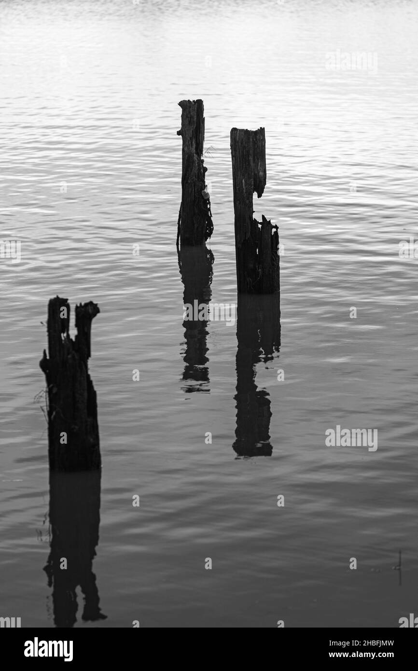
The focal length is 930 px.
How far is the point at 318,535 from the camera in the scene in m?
11.3

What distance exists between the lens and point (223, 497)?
12211 mm

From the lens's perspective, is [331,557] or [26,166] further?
[26,166]

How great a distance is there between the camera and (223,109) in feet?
135

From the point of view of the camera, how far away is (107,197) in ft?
91.2

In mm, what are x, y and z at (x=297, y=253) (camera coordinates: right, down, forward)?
(2171, -2028, 22859)

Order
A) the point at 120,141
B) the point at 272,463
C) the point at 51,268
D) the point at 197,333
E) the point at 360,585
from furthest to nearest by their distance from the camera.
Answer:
the point at 120,141 > the point at 51,268 > the point at 197,333 > the point at 272,463 > the point at 360,585

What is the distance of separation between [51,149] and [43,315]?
1694 centimetres

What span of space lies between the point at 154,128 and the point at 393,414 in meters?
26.2

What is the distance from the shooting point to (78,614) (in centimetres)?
1012

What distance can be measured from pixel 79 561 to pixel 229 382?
18.8ft

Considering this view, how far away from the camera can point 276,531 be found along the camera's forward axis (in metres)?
11.4

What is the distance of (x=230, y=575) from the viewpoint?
10.6m

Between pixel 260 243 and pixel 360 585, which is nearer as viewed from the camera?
pixel 360 585

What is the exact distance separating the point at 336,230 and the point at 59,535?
14957 millimetres

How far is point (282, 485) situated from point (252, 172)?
7820mm

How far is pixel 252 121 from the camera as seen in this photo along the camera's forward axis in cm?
3806

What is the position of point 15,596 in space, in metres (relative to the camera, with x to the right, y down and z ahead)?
(-2.14, 2.88, 10.25)

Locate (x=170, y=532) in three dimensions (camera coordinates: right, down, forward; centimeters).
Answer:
(-47, 242, 1142)

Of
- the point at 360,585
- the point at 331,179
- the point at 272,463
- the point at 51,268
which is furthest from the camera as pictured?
the point at 331,179

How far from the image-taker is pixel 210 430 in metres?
14.2

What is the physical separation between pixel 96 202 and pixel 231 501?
16.7 metres

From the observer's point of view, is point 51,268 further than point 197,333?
Yes
